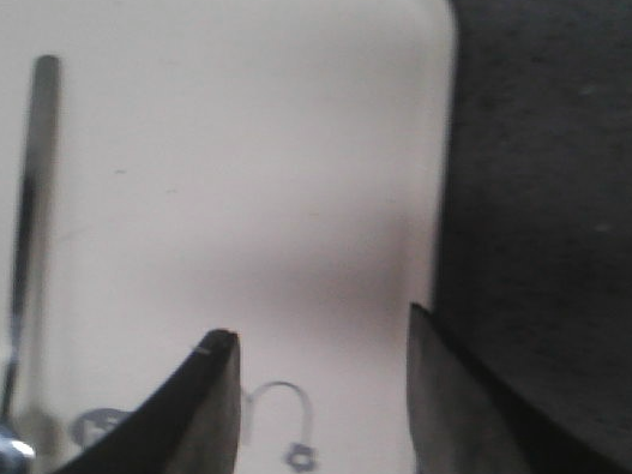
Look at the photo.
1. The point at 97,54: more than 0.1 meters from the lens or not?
yes
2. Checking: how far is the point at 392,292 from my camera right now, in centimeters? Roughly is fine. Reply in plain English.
Relative to the camera, the point at 392,292 sits at a depth of 22 centimeters.
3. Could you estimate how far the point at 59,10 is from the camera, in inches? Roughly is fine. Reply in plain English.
The camera is separated from the point at 59,10 by 9 inches.
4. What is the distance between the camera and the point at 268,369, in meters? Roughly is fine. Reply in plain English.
Looking through the camera, the point at 268,369 is about 0.22 meters away.
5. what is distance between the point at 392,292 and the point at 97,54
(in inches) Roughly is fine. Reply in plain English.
The 3D distance between the point at 392,292 and the point at 97,54 comes to 6 inches.
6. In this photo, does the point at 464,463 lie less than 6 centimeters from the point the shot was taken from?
no
